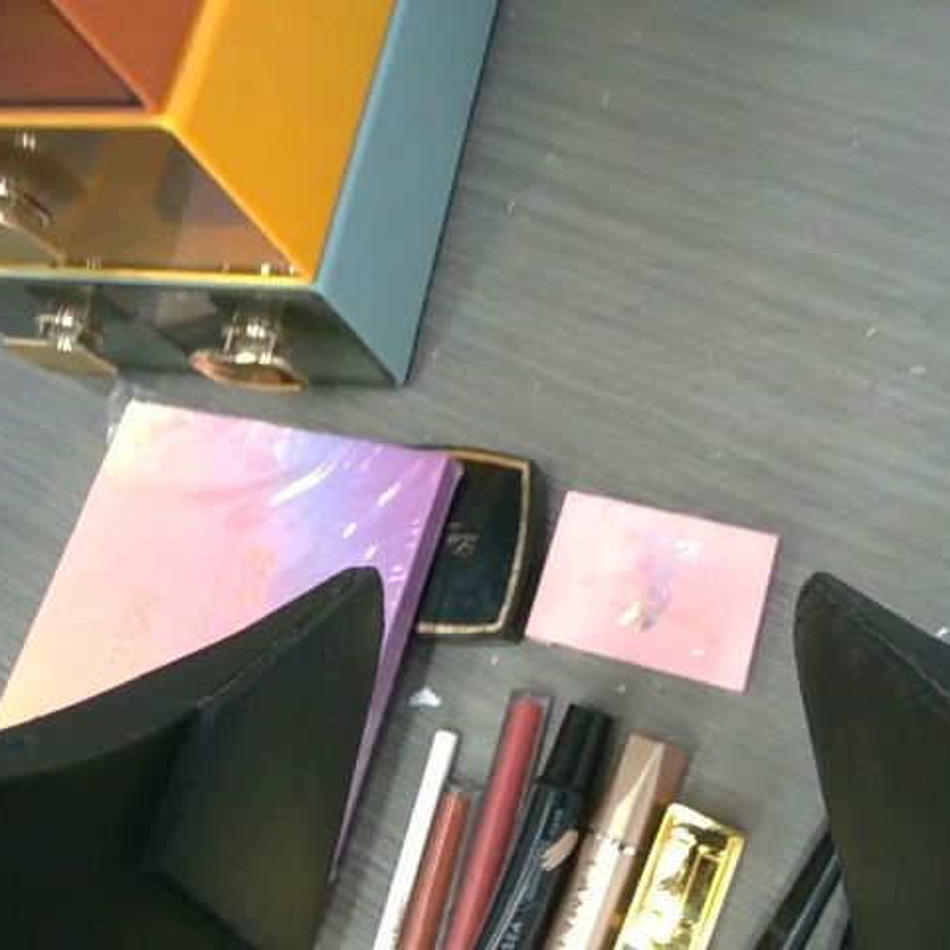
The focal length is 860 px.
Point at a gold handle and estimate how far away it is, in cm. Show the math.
Location: (64, 351)
Edge pixels: (16, 356), (100, 331)
Span in the image = sqrt((100 - 16)**2 + (356 - 331)**2) = 88 px
Real span ~ 3.3 cm
Depth = focal length * real span / span in the image = 860 * 3.3 / 88 = 32.2 cm
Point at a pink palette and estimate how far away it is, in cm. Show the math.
Location: (660, 574)
Edge pixels: (546, 561), (761, 614)
Span in the image = sqrt((761 - 546)**2 + (614 - 561)**2) = 221 px
Real span ~ 7.2 cm
Depth = focal length * real span / span in the image = 860 * 7.2 / 221 = 28.0 cm
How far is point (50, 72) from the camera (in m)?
0.18
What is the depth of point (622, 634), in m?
0.28
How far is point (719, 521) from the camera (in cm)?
29.2
